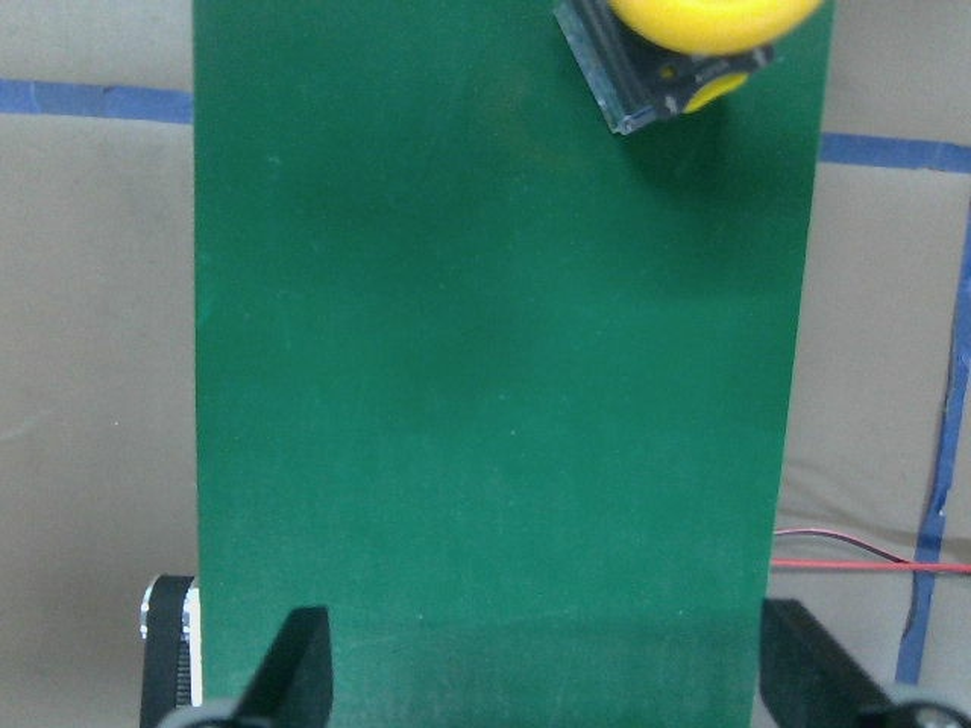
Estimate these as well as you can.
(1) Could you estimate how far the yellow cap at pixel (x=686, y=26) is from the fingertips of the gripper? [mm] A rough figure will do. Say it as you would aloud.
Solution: One hundred twenty-three millimetres
